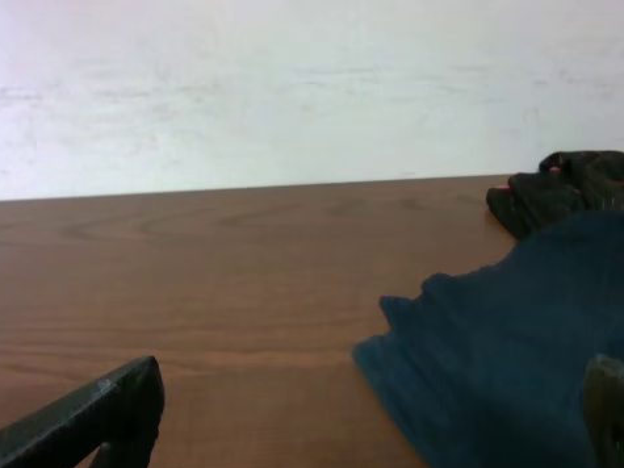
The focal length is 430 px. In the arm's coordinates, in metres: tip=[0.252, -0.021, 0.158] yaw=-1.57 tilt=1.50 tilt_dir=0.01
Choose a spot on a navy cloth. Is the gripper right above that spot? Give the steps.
Navy cloth: pixel (583, 343)
Spot straight below the gripper: below the image
Error right in the image: about 0.144 m
Error up in the image: about 0.166 m
Image right, in the arm's axes = (cos(yaw), sin(yaw)) = (cos(-1.57), sin(-1.57)) = (0.001, -1.000)
Image up, in the arm's axes = (-sin(yaw), cos(yaw)) = (1.000, 0.001)
Move = error right * image right + error up * image up = 0.144 * (0.001, -1.000) + 0.166 * (1.000, 0.001) = (0.166, -0.144) m
Goal = tip + move = (0.252, -0.021) + (0.166, -0.144) = (0.418, -0.165) m
Length of the move = sqrt(0.166^2 + (-0.144)^2) = 0.220 m
Lined up (within 0.02 m)? 0.220 >= 0.02, so no
